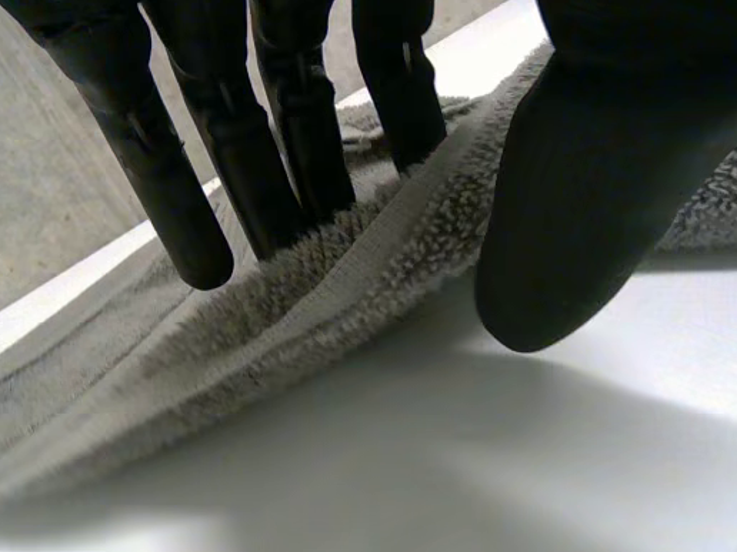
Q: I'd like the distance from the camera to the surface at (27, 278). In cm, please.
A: About 49.0 centimetres
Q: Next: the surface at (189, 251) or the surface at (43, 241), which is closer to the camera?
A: The surface at (189, 251)
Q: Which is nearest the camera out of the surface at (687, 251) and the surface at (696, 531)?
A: The surface at (696, 531)
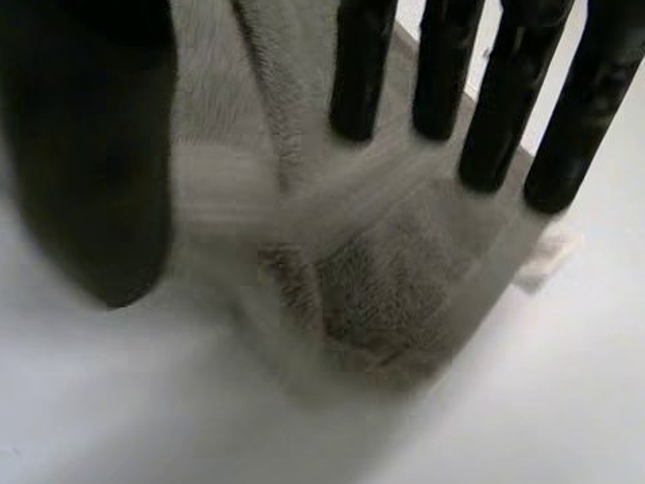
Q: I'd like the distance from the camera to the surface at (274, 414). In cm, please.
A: About 20.4 centimetres
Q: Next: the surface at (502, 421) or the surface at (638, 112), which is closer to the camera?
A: The surface at (502, 421)
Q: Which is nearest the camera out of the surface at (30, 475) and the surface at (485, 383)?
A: The surface at (30, 475)
